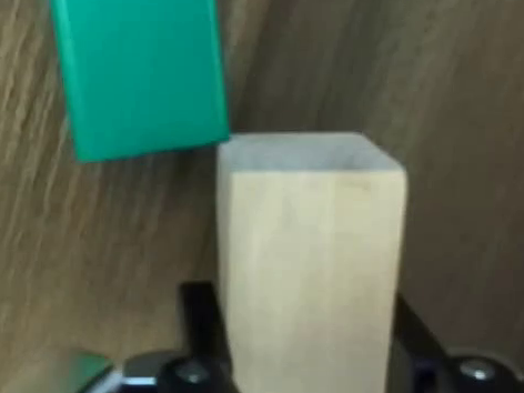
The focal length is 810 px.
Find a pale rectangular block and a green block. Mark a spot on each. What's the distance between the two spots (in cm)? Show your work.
Pale rectangular block: at (313, 288), depth ≈ 14.9 cm
Green block: at (130, 0), depth ≈ 14.8 cm
Gap in the image plane ≈ 6.2 cm
Depth gap = 14.9 - 14.8 = 0.1 cm
Straight-line distance = sqrt(gap in the image plane^2 + depth gap^2) = sqrt(6.2^2 + 0.1^2) = 6.2 cm
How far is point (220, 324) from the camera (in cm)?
15.7
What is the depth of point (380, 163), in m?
0.147
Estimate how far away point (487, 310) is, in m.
0.206
